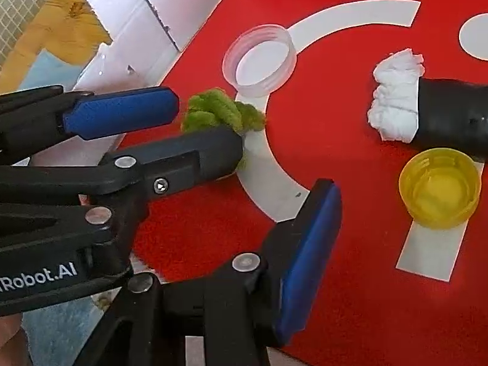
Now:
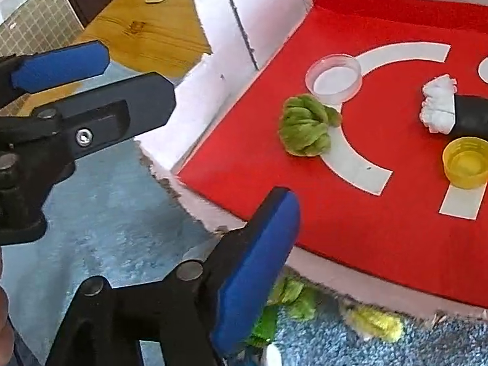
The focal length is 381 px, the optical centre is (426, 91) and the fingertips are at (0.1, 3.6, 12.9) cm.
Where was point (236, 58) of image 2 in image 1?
[148, 41]
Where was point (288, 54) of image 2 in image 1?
[210, 30]
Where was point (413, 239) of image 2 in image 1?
[357, 311]
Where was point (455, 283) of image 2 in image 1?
out of view
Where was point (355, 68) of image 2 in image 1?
[287, 43]
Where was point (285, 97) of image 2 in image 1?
[192, 94]
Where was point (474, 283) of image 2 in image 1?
out of view
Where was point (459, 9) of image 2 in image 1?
out of view
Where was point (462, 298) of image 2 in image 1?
out of view
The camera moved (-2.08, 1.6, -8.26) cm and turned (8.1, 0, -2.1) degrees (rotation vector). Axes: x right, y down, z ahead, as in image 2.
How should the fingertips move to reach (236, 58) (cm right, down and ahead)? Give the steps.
Match in image 1: (148, 41)
Lens distortion: too large to triangulate
Estimated depth ≈ 27.0 cm
Right of the camera ≈ -14.7 cm
Down from the camera ≈ -2.6 cm
From the fingertips = (right, down, depth) - fingertips = (-14.7, -2.6, 27.0) - (0.1, 3.6, 12.9) = (-14.8, -6.2, 14.1) cm
Is that point where the fingertips would close? no
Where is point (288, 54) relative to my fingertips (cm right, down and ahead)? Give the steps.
Match in image 1: (210, 30)
Lens distortion: too large to triangulate
Estimated depth ≈ 30.1 cm
Right of the camera ≈ -11.5 cm
Down from the camera ≈ -3.0 cm
From the fingertips = (right, down, depth) - fingertips = (-11.5, -3.0, 30.1) - (0.1, 3.6, 12.9) = (-11.6, -6.6, 17.2) cm
Is that point where the fingertips would close? no
